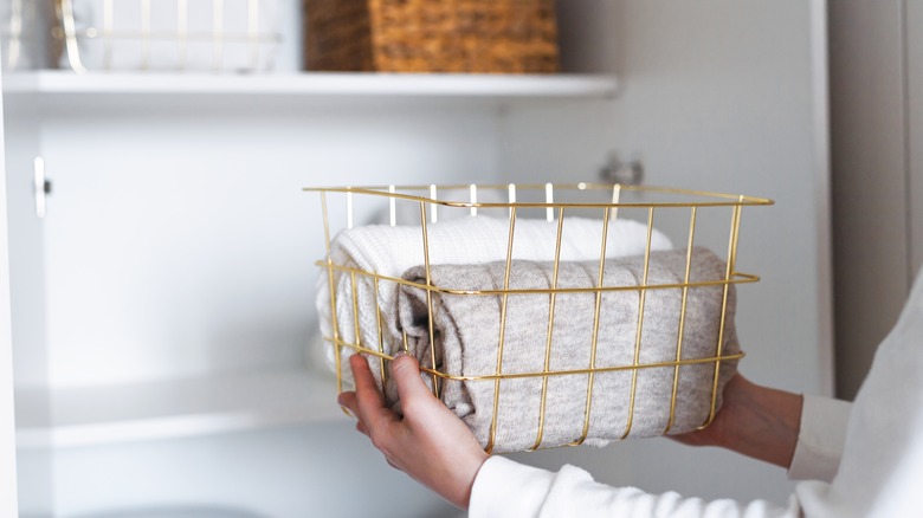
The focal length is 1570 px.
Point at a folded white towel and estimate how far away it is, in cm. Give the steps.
Pixel: (451, 251)
Endpoints: (320, 290), (660, 233)
Apparent size = √((660 - 320)² + (290 - 233)²) = 345 px
True size ≈ 22.2 cm
Distance = focal length × true size / apparent size = 1570 × 22.2 / 345 = 101.0 cm
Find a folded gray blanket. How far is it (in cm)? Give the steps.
Pixel: (569, 348)
Endpoints: (374, 362), (736, 348)
Apparent size = √((736 - 374)² + (362 - 348)²) = 362 px
True size ≈ 22.0 cm
Distance = focal length × true size / apparent size = 1570 × 22.0 / 362 = 95.4 cm
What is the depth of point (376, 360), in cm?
100.2
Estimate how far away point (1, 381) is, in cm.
97.4
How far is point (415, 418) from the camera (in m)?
0.93
